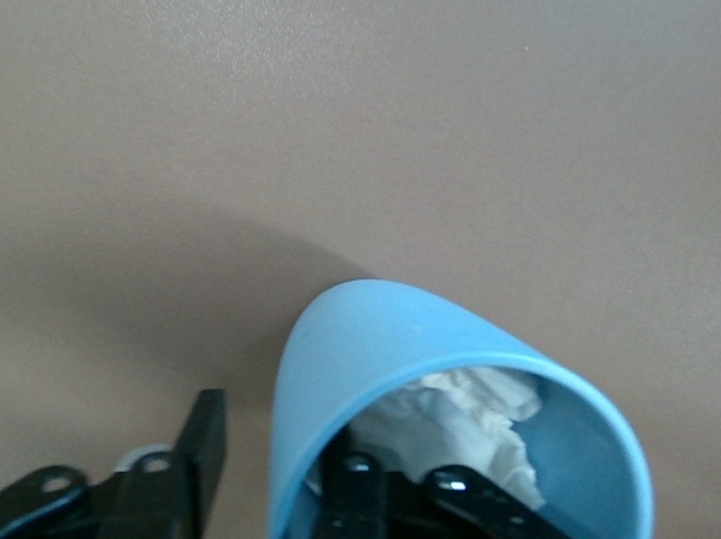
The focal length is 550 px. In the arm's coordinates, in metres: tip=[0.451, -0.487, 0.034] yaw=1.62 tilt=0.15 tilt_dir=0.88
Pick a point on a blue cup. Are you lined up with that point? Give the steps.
Blue cup: at (367, 337)
Where the gripper would land: (270, 422)
Offset right in the image ≈ 0.027 m
Offset up in the image ≈ 0.033 m
Image right, in the arm's axes = (cos(yaw), sin(yaw)) = (cos(1.62), sin(1.62)) = (-0.049, 0.999)
Image up, in the arm's axes = (-sin(yaw), cos(yaw)) = (-0.999, -0.049)
Move = offset right × image right + offset up × image up = 0.027 × (-0.049, 0.999) + 0.033 × (-0.999, -0.049) = (-0.034, 0.025) m
Target = tip + move = (0.451, -0.487) + (-0.034, 0.025) = (0.417, -0.462) m
Distance to move = √((-0.034)² + 0.025²) = 0.042 m
Lined up (within 0.02 m)? 0.042 ≥ 0.02, so no
